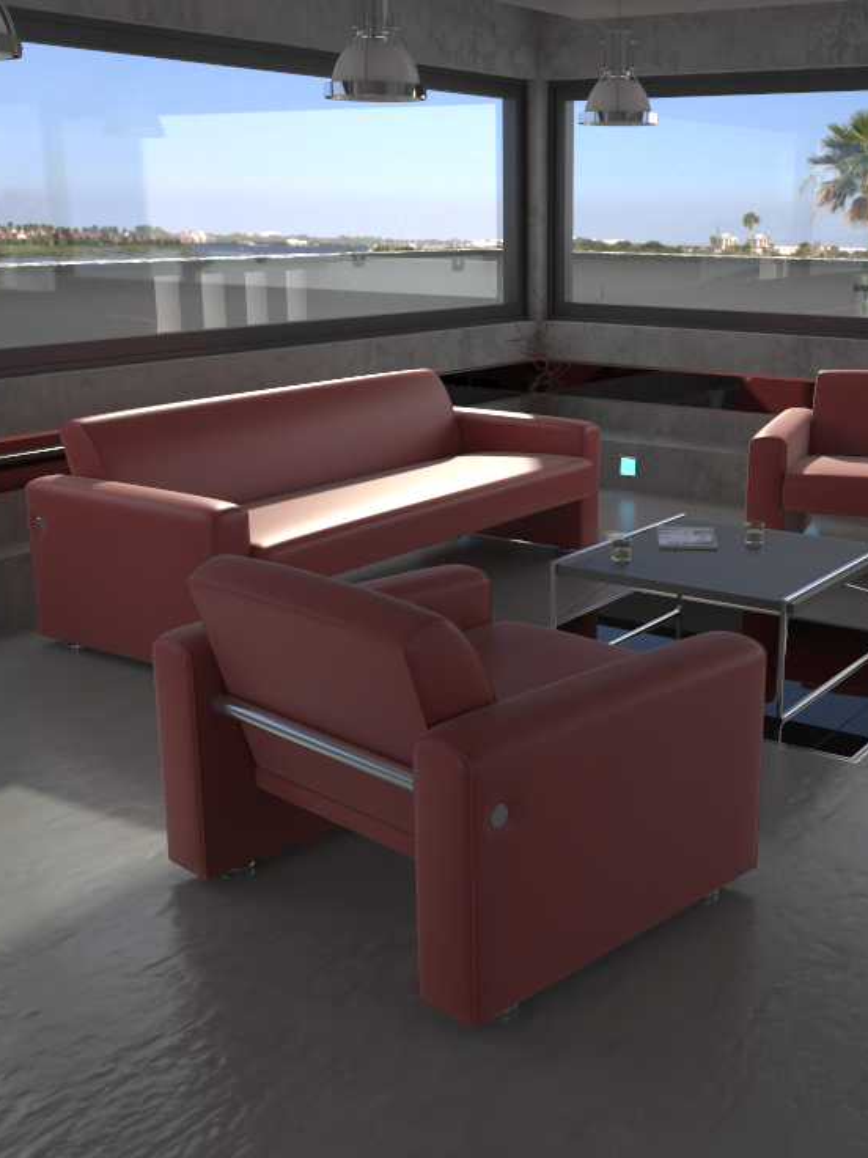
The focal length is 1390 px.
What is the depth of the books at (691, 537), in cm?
555.9
